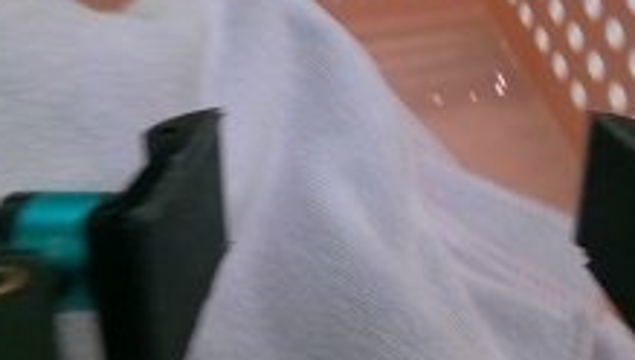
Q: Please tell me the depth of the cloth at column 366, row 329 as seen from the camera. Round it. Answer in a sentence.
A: The z-distance from the camera to the cloth at column 366, row 329 is 6 in.
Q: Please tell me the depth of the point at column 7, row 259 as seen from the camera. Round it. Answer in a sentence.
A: The z-distance from the camera to the point at column 7, row 259 is 3 in.
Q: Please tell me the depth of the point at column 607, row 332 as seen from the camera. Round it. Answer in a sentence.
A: The z-distance from the camera to the point at column 607, row 332 is 8 in.
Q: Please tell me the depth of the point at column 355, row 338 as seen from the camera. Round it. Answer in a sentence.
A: The z-distance from the camera to the point at column 355, row 338 is 6 in.
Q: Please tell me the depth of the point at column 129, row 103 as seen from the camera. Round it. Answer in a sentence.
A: The z-distance from the camera to the point at column 129, row 103 is 7 in.
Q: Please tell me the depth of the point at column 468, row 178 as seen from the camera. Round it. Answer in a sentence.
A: The z-distance from the camera to the point at column 468, row 178 is 9 in.
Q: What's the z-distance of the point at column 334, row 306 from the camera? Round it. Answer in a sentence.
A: The camera sees the point at column 334, row 306 at a depth of 6 in.
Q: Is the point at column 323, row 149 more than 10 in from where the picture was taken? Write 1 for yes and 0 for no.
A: 0
